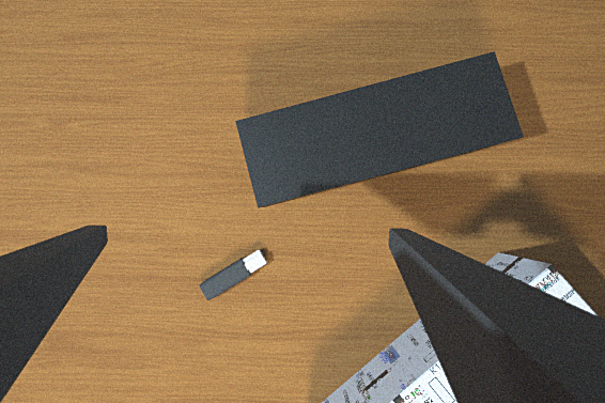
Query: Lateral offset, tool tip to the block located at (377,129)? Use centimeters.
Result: 7.6 centimeters to the right.
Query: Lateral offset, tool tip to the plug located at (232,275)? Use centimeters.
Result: 2.2 centimeters to the left.
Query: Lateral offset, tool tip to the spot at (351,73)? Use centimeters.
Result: 7.3 centimeters to the right.
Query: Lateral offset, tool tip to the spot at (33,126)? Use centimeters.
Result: 19.3 centimeters to the left.
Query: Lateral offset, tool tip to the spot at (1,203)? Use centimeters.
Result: 21.6 centimeters to the left.
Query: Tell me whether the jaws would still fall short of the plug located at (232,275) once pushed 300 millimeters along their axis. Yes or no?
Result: No.
